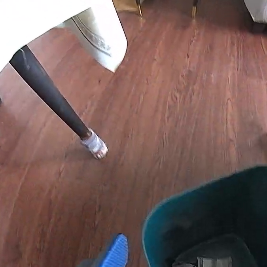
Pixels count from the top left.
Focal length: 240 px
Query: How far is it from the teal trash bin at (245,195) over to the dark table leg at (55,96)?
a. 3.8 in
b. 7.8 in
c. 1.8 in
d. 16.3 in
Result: d
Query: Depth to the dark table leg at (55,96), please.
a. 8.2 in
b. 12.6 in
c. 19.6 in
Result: c
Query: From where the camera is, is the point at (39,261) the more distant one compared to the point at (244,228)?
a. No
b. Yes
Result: b
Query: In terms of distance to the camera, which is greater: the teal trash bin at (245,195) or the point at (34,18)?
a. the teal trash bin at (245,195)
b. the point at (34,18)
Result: a
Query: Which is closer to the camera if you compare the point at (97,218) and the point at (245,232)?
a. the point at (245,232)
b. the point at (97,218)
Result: a
